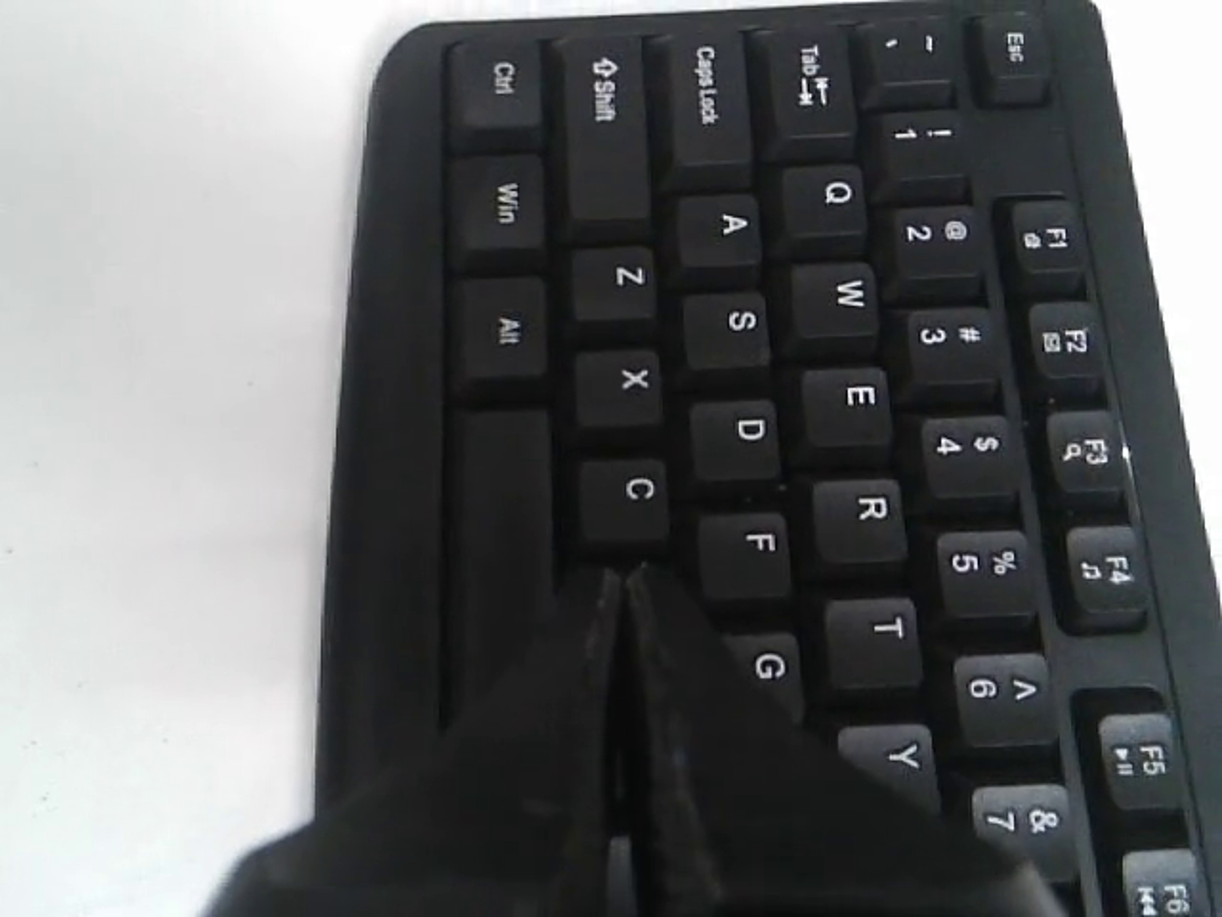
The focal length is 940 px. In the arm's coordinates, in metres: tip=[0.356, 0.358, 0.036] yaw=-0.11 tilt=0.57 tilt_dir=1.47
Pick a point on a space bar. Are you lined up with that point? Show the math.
Space bar: pixel (501, 554)
Where the gripper would land: (616, 672)
Error right in the image ≈ -0.018 m
Error up in the image ≈ 0.018 m
Image right, in the arm's axes = (cos(yaw), sin(yaw)) = (cos(-0.11), sin(-0.11)) = (0.994, -0.110)
Image up, in the arm's axes = (-sin(yaw), cos(yaw)) = (0.110, 0.994)
Move = error right × image right + error up × image up = -0.018 × (0.994, -0.110) + 0.018 × (0.110, 0.994) = (-0.016, 0.020) m
Goal = tip + move = (0.356, 0.358) + (-0.016, 0.020) = (0.340, 0.378) m
Length of the move = √((-0.016)² + 0.020²) = 0.026 m
Lined up (within 0.02 m)? 0.026 ≥ 0.02, so no
